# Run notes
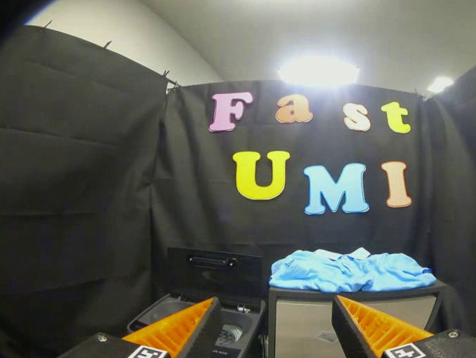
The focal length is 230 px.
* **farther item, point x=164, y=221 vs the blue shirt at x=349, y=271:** point x=164, y=221
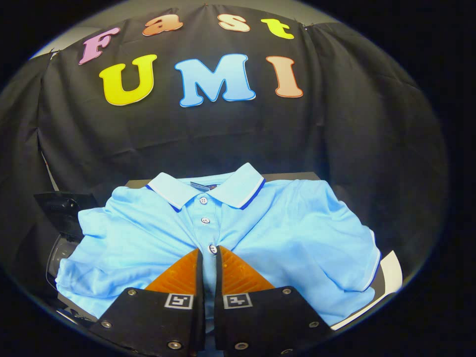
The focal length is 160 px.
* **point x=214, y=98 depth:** 0.66 m
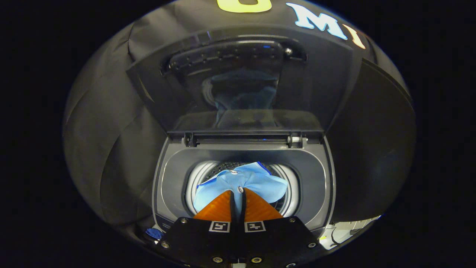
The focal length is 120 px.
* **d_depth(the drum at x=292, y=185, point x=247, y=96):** 0.06 m
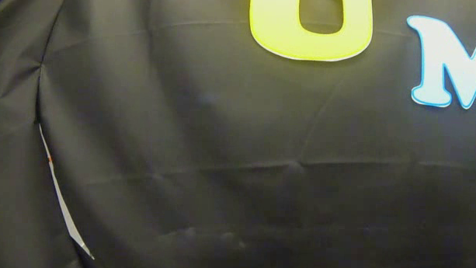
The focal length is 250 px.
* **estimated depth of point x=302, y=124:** 0.56 m
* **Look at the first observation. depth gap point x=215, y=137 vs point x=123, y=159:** 0.26 m
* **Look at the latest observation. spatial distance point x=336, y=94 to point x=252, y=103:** 0.19 m
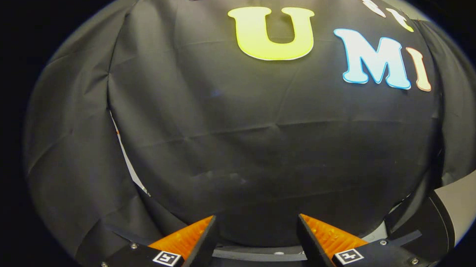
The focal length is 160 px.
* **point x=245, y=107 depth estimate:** 0.56 m
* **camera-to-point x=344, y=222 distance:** 0.66 m
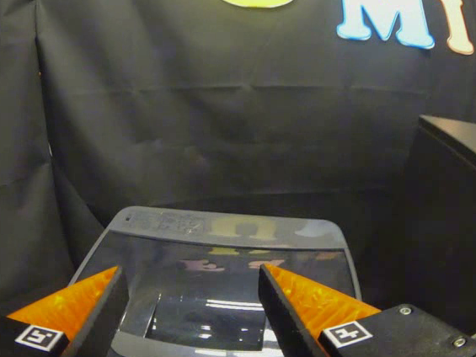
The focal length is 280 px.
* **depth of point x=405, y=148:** 0.85 m
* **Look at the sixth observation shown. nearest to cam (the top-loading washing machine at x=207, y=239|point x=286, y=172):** the top-loading washing machine at x=207, y=239
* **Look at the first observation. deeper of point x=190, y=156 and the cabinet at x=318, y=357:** point x=190, y=156
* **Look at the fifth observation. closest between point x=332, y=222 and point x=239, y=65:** point x=239, y=65
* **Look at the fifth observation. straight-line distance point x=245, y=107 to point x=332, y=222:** 0.86 m
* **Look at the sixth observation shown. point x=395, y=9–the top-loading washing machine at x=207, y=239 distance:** 0.95 m
